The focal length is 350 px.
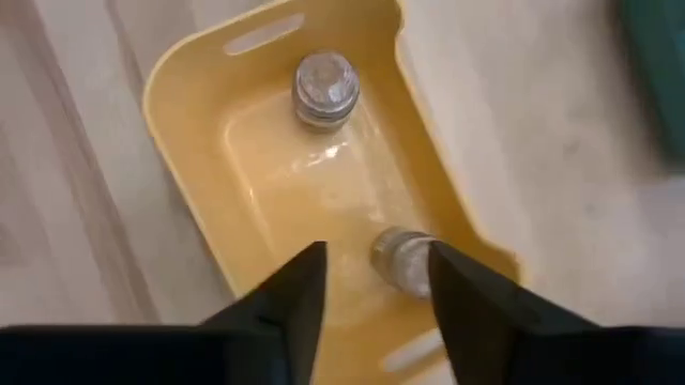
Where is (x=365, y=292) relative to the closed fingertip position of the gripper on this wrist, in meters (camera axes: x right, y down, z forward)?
(0.004, 0.052, 0.140)

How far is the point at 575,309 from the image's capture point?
0.894ft

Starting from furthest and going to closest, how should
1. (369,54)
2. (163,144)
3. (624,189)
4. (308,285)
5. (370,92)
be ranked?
(624,189) > (370,92) > (369,54) > (163,144) > (308,285)

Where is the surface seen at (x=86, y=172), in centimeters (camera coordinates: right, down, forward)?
(-17.4, -1.4, 23.1)

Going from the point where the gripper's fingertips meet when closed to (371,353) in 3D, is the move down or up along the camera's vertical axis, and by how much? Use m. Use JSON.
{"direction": "down", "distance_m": 0.077}

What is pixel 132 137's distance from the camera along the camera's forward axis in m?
0.235

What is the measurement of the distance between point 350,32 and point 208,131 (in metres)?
0.110

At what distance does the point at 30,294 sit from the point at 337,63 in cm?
24.9

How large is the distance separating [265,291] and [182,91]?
147 millimetres

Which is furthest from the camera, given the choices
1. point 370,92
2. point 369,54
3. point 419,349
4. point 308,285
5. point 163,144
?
point 370,92

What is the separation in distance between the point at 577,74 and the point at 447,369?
0.251 m

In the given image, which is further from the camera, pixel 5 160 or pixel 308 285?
pixel 5 160

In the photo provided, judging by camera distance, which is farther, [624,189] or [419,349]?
[624,189]

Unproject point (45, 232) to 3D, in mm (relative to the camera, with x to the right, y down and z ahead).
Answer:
(-199, 26, 229)

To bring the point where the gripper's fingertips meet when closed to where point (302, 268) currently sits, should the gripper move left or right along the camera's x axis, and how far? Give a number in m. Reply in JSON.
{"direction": "left", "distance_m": 0.021}

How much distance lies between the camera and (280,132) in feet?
0.799

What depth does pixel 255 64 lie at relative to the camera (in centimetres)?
20.4

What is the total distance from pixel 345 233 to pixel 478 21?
7.47 inches

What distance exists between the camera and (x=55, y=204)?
0.229 metres

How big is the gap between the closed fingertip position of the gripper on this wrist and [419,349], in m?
0.112

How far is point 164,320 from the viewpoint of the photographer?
23.7 centimetres

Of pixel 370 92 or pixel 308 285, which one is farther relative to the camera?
pixel 370 92

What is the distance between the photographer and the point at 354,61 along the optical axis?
236 millimetres

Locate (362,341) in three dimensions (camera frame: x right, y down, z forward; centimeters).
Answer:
(1.1, 9.4, 22.1)

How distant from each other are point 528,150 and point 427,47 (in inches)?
4.35

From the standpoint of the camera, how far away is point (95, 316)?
0.762ft

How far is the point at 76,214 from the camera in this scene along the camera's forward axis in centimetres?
23.1
